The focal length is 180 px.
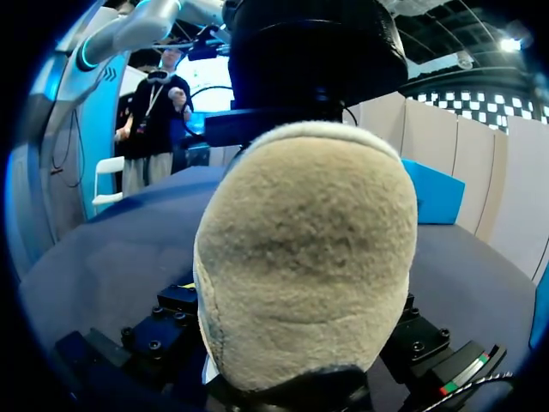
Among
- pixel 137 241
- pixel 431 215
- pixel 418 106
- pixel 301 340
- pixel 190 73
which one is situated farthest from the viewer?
pixel 418 106

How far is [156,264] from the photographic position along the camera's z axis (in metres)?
0.146

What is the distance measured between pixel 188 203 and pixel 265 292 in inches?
13.01

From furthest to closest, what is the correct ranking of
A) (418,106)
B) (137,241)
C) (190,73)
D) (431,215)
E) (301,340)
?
(418,106) > (190,73) > (431,215) > (137,241) > (301,340)

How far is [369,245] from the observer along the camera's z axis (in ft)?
0.146

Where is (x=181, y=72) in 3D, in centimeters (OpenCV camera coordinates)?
(-99.9, -131.5, 110.8)

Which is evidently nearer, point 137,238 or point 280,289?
point 280,289

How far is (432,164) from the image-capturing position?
1579 millimetres

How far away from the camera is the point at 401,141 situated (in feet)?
6.001

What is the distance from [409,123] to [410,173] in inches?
84.59

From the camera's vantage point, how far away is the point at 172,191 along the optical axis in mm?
376

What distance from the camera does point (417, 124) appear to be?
1624 mm

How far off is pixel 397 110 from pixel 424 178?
2.055 metres

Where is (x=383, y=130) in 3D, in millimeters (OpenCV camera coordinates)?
(1094, -906, 1681)

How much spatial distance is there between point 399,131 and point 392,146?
24.5 cm

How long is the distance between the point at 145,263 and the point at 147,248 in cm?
3.2

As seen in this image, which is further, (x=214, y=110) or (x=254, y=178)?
(x=214, y=110)

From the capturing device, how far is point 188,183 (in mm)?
469

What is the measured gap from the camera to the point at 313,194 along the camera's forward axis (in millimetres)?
44

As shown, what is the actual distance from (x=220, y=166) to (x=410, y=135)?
2.221 metres

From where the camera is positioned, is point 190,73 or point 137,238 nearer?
point 137,238

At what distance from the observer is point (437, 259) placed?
0.210 m

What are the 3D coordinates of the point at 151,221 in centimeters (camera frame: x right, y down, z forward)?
(-21.2, 1.7, 22.5)
